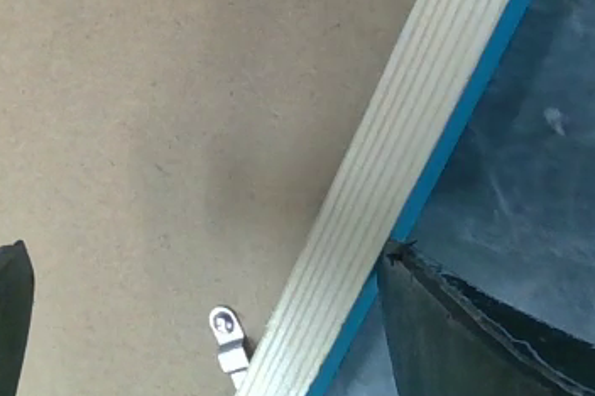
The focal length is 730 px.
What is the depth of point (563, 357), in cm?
8.7
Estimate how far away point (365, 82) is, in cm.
16.2
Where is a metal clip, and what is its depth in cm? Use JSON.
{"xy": [227, 339], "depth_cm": 19.2}
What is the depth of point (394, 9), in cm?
15.6
